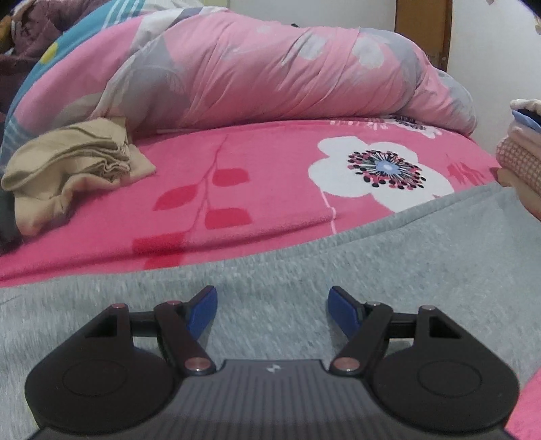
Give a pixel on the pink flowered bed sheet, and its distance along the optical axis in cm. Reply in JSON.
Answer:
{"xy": [237, 169], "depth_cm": 31.5}

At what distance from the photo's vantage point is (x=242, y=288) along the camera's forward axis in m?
0.154

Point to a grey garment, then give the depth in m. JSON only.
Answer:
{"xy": [304, 257], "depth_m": 0.181}

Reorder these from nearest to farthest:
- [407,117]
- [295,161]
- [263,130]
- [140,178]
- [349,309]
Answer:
1. [349,309]
2. [140,178]
3. [295,161]
4. [263,130]
5. [407,117]

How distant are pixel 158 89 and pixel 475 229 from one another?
1.635 ft

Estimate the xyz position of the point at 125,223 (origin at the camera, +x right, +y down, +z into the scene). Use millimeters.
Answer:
(-150, -7, 228)

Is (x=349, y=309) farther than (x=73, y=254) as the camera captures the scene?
No

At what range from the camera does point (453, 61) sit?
1167mm

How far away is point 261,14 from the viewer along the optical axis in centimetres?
160.8

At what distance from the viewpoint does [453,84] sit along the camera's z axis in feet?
1.928

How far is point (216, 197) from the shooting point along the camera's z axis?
0.876 feet

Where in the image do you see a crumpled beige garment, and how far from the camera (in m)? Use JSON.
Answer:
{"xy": [74, 162], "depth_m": 0.237}

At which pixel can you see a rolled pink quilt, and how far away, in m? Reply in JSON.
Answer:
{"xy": [271, 74], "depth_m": 0.387}

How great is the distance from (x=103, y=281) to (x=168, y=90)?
345 mm

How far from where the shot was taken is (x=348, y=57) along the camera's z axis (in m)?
0.427

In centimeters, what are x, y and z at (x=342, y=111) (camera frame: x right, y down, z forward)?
(15.3, -25.9, 49.1)

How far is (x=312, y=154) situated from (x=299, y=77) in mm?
184

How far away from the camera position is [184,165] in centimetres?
32.4

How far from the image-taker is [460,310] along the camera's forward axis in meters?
0.137

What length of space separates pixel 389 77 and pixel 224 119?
1.314ft

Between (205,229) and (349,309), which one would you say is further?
(205,229)
